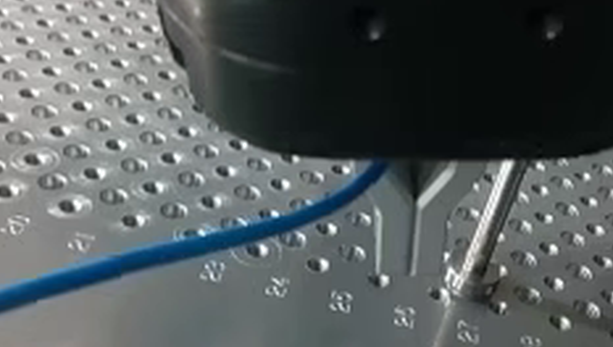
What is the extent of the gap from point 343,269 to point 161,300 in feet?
0.19

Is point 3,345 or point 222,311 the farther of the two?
point 222,311

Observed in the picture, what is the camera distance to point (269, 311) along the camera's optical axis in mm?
232

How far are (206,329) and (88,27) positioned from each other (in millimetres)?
191

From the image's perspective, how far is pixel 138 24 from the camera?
14.83 inches

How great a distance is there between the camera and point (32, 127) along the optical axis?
0.953 ft

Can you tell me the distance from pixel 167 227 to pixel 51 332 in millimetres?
56

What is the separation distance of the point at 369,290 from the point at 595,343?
0.240ft

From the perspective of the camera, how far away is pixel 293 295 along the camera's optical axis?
0.785ft

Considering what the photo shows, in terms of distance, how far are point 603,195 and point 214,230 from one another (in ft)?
0.55

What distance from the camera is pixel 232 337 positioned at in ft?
0.72

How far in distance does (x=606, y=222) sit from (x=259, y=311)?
0.15m

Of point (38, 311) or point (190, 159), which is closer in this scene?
point (38, 311)

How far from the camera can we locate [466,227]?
0.29 m

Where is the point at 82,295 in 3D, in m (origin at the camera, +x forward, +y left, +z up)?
(0.225, 0.062, -0.034)

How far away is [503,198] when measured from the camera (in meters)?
0.24

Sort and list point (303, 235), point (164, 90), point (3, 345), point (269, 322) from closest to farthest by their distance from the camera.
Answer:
point (3, 345) → point (269, 322) → point (303, 235) → point (164, 90)

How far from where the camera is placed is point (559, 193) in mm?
318

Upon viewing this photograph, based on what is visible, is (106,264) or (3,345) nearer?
(3,345)

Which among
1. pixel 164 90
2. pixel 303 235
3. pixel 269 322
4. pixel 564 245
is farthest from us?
pixel 164 90

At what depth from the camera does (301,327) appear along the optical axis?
22.8cm

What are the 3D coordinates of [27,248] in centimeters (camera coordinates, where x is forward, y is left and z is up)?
(23.7, 8.1, -2.2)

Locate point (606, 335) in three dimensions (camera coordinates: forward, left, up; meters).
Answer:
(0.248, -0.096, -0.052)
